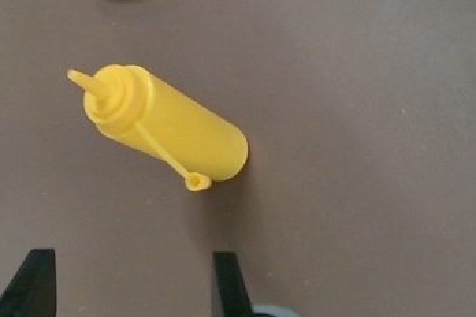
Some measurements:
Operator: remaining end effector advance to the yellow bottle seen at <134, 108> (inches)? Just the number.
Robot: 6.2
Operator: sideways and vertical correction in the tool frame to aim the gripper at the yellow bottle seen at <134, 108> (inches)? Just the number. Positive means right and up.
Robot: (-0.3, 1.1)
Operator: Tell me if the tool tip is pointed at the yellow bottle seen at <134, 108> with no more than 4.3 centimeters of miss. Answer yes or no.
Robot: yes
